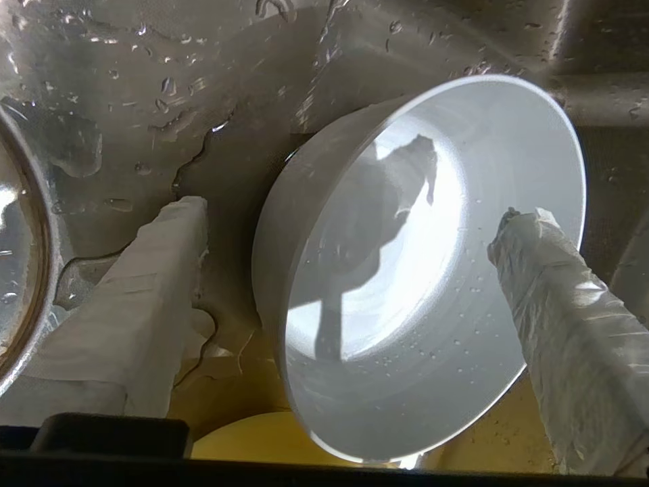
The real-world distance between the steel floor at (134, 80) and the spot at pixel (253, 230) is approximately 2.3 in.
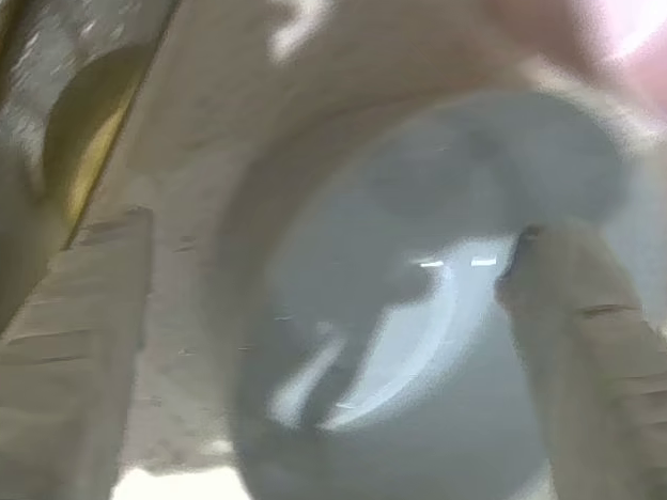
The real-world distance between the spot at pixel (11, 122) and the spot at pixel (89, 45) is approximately 2.1 in.
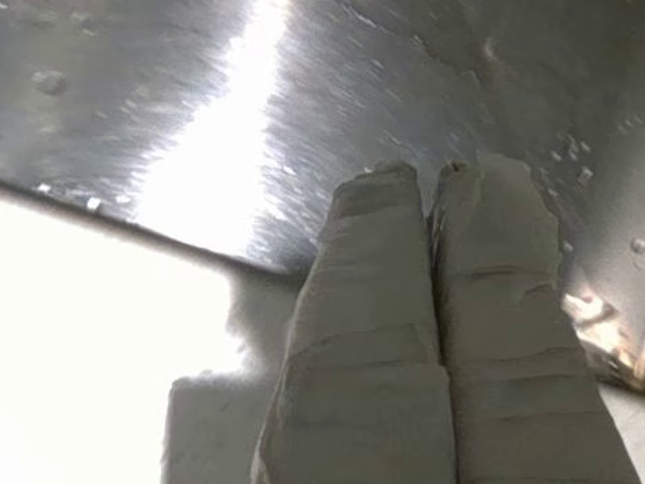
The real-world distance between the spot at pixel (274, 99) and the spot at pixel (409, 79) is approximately 2.9 in.
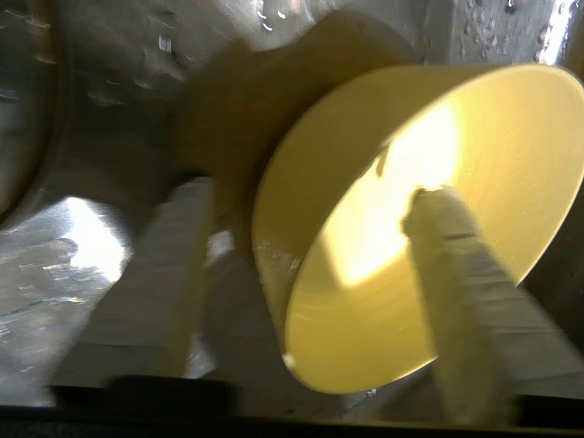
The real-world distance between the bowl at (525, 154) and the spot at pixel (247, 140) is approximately 3.9 in.
